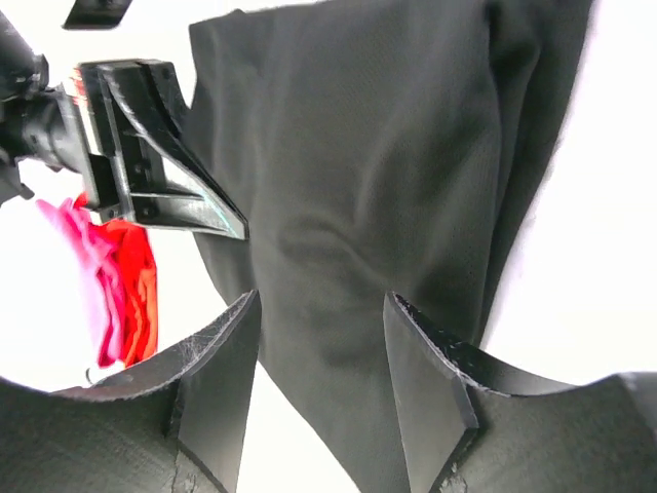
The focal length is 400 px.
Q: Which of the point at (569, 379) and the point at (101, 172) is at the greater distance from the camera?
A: point at (101, 172)
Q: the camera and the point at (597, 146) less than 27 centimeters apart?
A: yes
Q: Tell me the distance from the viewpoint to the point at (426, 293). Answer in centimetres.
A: 17.9
